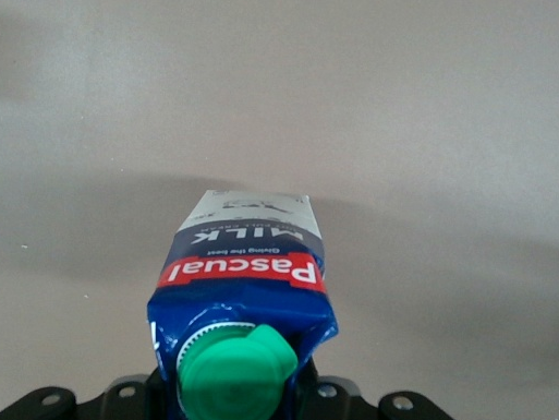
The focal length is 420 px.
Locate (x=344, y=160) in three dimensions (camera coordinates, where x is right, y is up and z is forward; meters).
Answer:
(0.060, 0.045, 0.389)

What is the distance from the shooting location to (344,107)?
0.380 metres

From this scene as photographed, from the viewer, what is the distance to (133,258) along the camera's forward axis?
0.395 metres

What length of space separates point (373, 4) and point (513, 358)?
0.371m

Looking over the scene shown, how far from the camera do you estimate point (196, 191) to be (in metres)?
0.387

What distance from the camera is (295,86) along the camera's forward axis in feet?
1.231

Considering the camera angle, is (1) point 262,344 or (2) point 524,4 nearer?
(1) point 262,344

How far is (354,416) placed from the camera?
0.369 feet

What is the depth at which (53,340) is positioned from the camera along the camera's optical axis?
0.405 m

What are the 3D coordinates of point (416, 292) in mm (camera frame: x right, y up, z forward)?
(134, -81, 415)

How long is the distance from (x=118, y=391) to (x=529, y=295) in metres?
0.425

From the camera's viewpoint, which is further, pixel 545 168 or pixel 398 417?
pixel 545 168

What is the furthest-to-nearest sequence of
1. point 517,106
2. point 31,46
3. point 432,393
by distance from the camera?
point 432,393
point 517,106
point 31,46

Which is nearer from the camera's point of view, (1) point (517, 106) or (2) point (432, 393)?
(1) point (517, 106)

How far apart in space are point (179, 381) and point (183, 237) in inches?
2.39

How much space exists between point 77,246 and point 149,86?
16.2cm

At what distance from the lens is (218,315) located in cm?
12.0

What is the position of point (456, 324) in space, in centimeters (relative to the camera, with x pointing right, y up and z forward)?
(17.6, -11.4, 42.3)

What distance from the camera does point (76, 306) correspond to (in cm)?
40.0

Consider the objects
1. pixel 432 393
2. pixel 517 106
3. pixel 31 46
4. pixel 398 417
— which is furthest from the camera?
pixel 432 393

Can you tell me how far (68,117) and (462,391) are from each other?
46.9 cm

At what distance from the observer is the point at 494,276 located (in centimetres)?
41.7

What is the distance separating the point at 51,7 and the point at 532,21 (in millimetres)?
417
